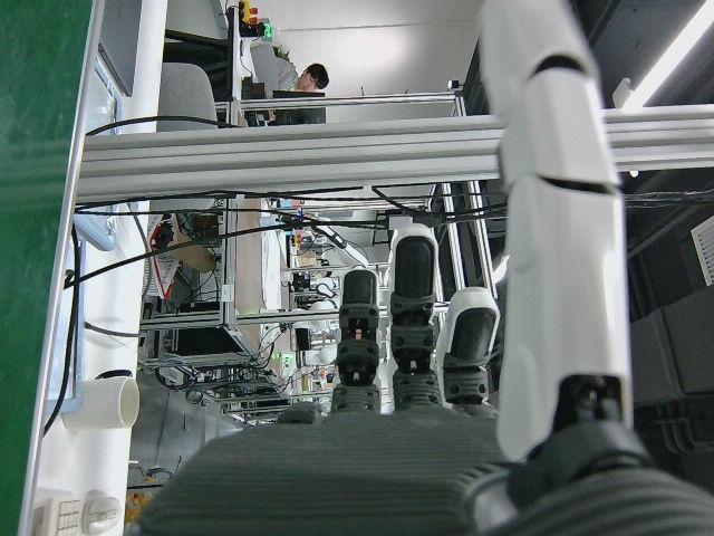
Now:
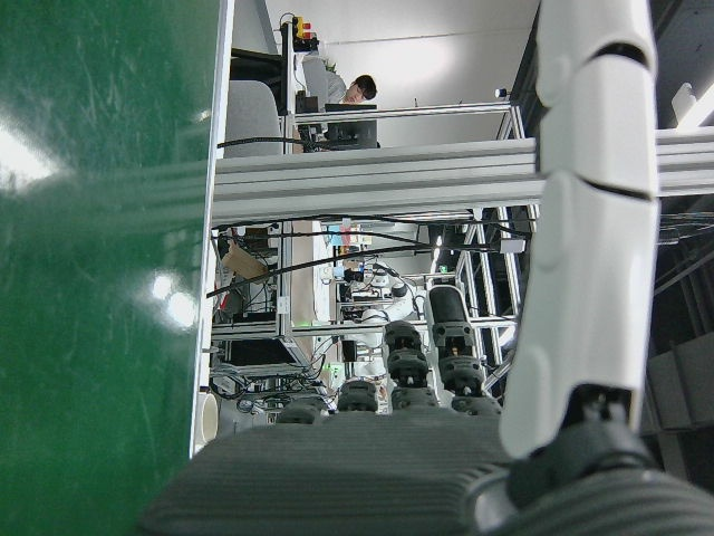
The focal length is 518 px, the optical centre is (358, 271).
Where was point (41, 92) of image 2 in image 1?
out of view
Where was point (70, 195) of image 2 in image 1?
out of view
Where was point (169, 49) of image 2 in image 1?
[10, 21]
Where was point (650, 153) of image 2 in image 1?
moved
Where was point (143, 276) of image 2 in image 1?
out of view
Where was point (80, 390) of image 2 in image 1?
out of view
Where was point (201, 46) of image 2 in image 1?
[61, 20]
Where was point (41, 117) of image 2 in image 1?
out of view
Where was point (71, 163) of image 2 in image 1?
out of view
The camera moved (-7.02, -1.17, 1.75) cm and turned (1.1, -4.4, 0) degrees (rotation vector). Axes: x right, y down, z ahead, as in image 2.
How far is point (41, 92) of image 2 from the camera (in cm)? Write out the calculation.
Match in image 1: out of view, so can't triangulate
Depth ≈ 17.8 cm
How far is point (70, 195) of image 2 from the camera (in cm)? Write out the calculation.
Match in image 1: out of view, so can't triangulate
Depth ≈ 19.1 cm
